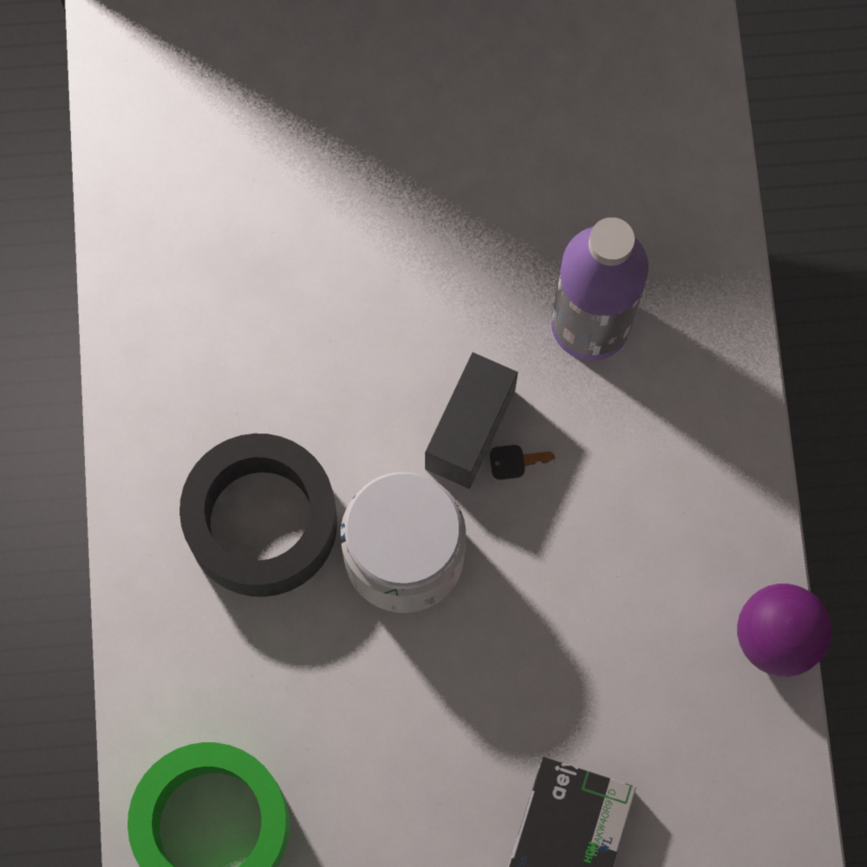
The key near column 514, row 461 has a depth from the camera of 1.61 meters.
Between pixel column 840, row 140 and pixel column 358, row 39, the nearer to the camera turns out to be pixel column 358, row 39.
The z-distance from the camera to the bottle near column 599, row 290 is 1.49 meters.
